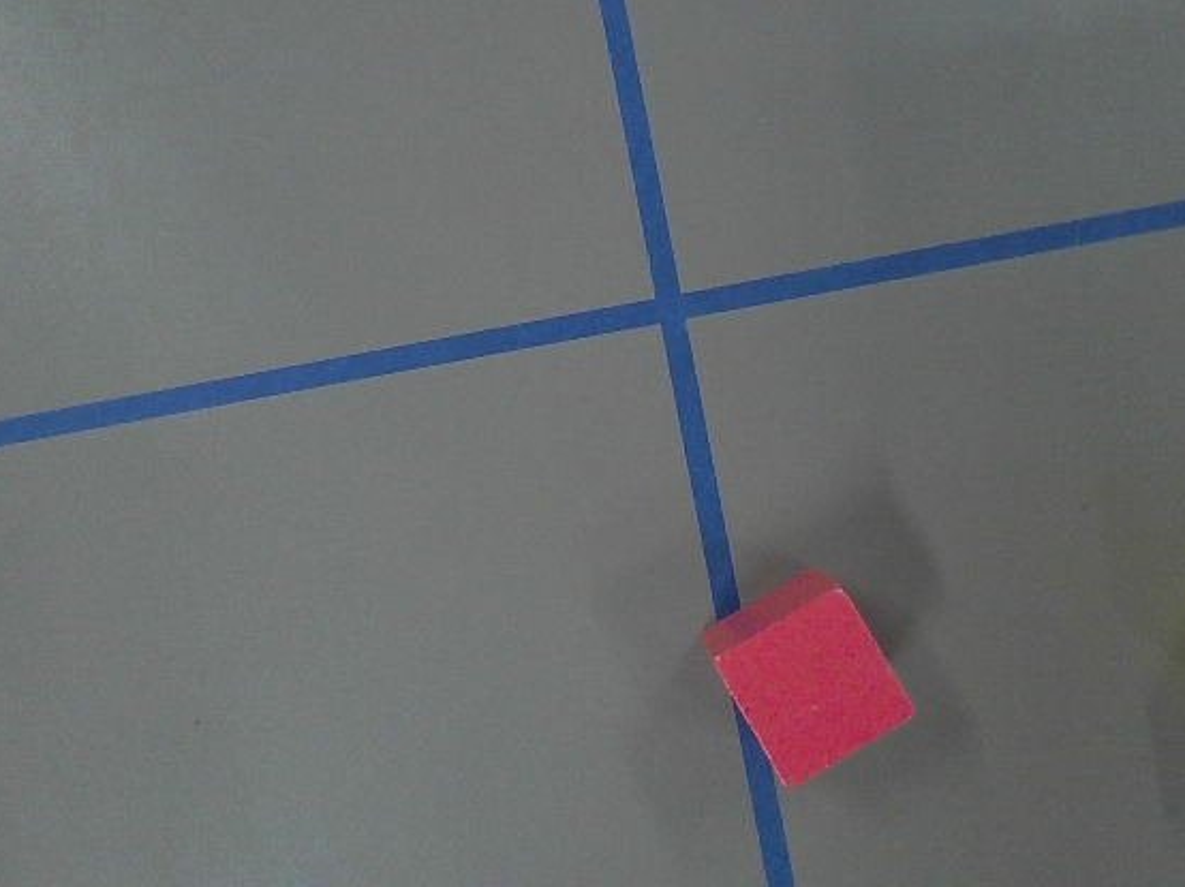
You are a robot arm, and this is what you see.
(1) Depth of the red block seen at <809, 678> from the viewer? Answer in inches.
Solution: Roughly 13.4 inches
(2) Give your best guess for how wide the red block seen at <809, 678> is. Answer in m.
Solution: Roughly 0.050 metres
